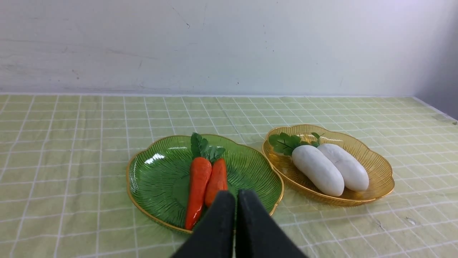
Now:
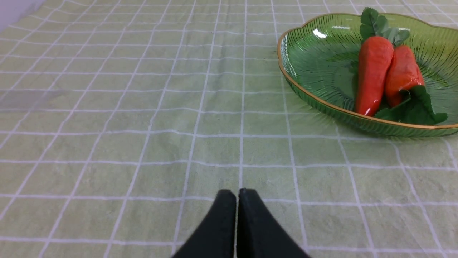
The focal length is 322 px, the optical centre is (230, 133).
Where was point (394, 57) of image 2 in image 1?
[212, 172]
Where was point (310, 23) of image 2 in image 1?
[153, 146]
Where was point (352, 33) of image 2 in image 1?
[186, 149]
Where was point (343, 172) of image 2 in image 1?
out of view
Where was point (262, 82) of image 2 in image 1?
[115, 199]
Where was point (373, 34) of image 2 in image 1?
[199, 153]
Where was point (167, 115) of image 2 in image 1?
[27, 244]
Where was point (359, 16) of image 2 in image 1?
[190, 137]
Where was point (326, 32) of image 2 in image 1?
[166, 152]
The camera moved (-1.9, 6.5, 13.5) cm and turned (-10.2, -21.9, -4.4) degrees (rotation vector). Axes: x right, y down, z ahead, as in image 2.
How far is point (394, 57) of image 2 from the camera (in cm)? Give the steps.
Same point in image 1: (212, 172)
Lens distortion: small
Corrected for the turn = (212, 172) rotated by (10.2, 21.9, 4.4) degrees = (338, 118)
Parallax in y = 118 - 57 = 61 px
Pixels from centre = 118 - 133 = -15 px
Depth = (focal length * move down - pixels from centre * move ahead) / parallax = (322 * 6.5 - (-15) * 13.5) / 61 = (2093 - (-202.5)) / 61 = 2295.5 / 61 = 37.6 cm
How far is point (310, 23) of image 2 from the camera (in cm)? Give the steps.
Same point in image 1: (153, 146)
Lens distortion: small
Corrected for the turn = (153, 146) rotated by (10.2, 21.9, 4.4) degrees = (279, 87)
Parallax in y = 87 - 23 = 64 px
Pixels from centre = 87 - 133 = -46 px
Depth = (focal length * move down - pixels from centre * move ahead) / parallax = (322 * 6.5 - (-46) * 13.5) / 64 = (2093 - (-621)) / 64 = 2714 / 64 = 42.4 cm
